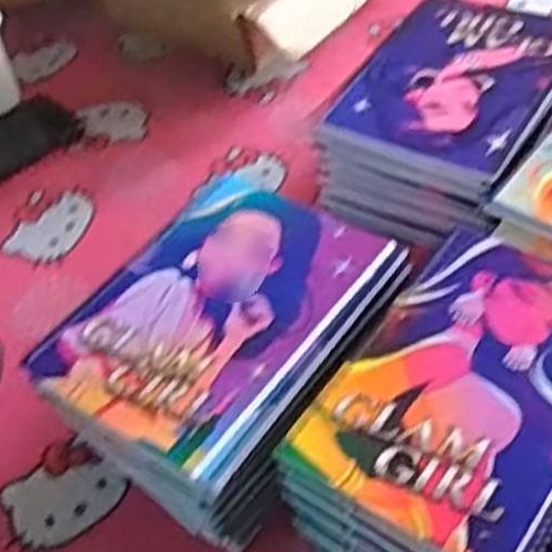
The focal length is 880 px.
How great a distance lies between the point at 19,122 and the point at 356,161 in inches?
14.81

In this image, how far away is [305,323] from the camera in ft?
1.817

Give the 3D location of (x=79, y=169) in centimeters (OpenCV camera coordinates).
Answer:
(-17.3, -9.7, 84.0)

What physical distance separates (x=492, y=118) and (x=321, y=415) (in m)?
0.273

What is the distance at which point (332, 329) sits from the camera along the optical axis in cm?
55.0

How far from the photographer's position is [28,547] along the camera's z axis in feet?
1.990

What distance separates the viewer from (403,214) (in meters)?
0.693

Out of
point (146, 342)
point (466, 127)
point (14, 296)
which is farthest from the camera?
point (14, 296)

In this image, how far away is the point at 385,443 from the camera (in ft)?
1.598

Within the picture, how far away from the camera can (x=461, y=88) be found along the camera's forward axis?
669 millimetres

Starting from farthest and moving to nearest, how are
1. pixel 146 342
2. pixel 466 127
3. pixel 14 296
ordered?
pixel 14 296, pixel 466 127, pixel 146 342

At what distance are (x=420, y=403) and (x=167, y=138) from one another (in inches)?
17.80

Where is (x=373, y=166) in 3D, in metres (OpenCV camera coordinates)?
(0.076, -0.085, 0.678)

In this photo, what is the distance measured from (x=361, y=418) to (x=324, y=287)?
0.103m

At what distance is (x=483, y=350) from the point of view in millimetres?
514

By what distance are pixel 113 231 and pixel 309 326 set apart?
287 millimetres

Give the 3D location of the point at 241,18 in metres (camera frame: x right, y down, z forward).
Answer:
(-0.030, -0.243, 0.845)

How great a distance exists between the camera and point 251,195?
0.633 metres

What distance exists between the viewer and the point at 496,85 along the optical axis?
666 mm

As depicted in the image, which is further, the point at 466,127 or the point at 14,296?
the point at 14,296

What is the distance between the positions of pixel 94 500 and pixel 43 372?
102 mm

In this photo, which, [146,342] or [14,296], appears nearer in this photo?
[146,342]
